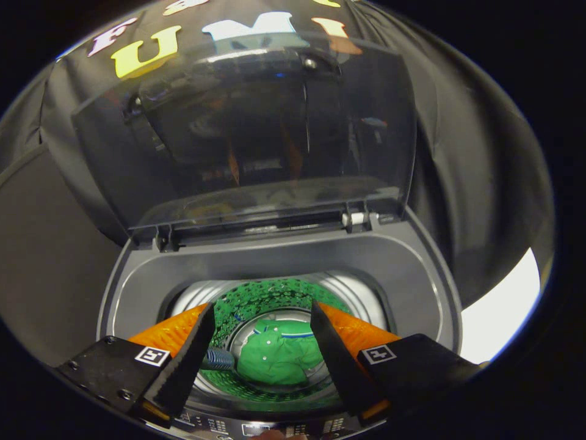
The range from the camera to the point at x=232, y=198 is 7.5 in.
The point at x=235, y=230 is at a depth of 8.3 in.
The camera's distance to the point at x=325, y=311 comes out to 4.9 in.
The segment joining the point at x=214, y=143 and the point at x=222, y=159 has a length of 0.7 in.
